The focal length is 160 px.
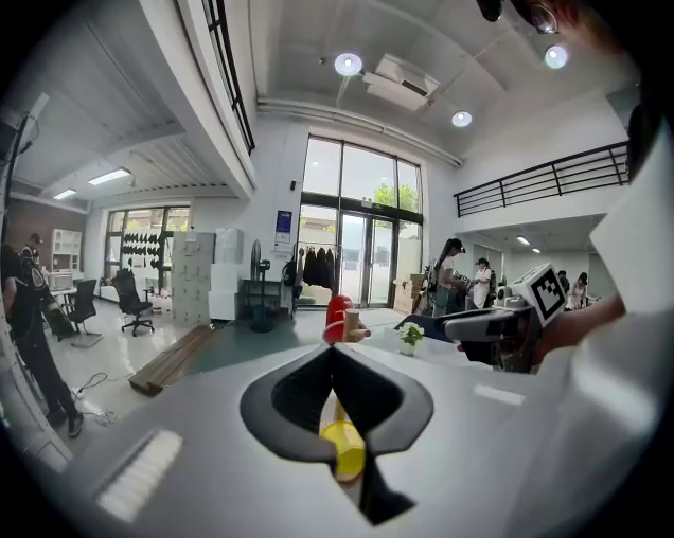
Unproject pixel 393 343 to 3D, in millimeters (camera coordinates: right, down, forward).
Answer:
(305, 402, 793)

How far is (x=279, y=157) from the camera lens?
3049 millimetres

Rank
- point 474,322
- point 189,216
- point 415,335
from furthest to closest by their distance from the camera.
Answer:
point 189,216 > point 415,335 > point 474,322

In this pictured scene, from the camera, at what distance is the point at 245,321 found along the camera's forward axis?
2673 mm

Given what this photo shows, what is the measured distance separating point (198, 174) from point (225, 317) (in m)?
2.689

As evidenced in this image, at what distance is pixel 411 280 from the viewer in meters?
3.497

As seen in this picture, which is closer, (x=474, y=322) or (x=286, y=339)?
(x=474, y=322)

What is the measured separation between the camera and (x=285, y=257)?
10.424ft

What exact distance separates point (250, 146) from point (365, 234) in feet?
11.242

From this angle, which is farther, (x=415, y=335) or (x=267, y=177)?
(x=267, y=177)

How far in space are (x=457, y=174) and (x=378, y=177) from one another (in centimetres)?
308.1

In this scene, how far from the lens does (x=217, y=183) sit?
2.565 meters

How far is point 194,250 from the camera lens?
7.535 ft

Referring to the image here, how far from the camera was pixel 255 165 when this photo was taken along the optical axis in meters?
2.906

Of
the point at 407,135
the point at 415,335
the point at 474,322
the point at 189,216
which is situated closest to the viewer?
the point at 474,322

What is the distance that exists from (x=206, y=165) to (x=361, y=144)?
3.900 meters

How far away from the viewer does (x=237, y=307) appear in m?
2.601

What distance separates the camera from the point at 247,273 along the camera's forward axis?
9.791ft

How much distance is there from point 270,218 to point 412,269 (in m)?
3.953

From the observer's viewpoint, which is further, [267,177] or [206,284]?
[267,177]

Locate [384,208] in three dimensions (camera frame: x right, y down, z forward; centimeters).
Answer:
(126.9, -163.0, 403.9)

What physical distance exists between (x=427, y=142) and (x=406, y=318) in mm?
5228

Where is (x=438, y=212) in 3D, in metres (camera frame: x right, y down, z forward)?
(3.069, -1.699, 4.243)
